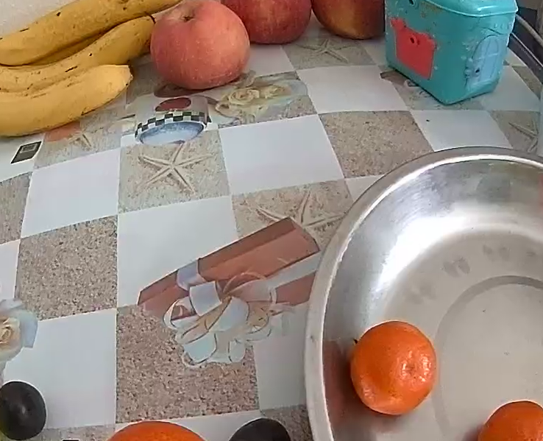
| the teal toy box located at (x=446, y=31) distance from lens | 26.2 cm. |
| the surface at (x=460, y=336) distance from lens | 19.8 cm. |
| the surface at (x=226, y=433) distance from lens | 17.4 cm. |
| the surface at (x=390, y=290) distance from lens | 20.9 cm. |
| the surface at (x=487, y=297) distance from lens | 21.0 cm. |
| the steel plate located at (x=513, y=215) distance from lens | 23.3 cm. |
